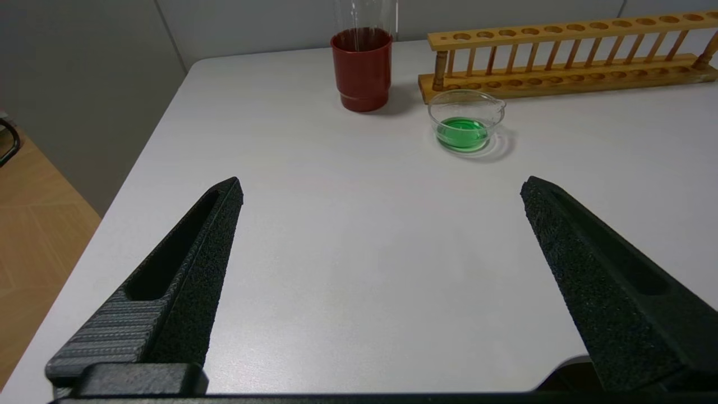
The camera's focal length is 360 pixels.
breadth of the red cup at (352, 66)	73mm.
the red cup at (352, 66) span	111mm.
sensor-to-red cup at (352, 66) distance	462mm.
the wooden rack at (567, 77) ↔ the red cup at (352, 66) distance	302mm.
